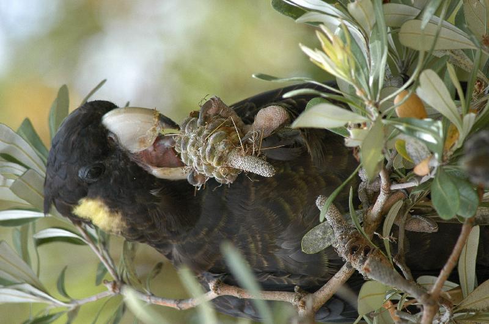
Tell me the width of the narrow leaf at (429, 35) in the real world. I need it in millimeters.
roughly 24 mm
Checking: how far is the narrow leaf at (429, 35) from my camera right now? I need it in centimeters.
Roughly 64 cm.
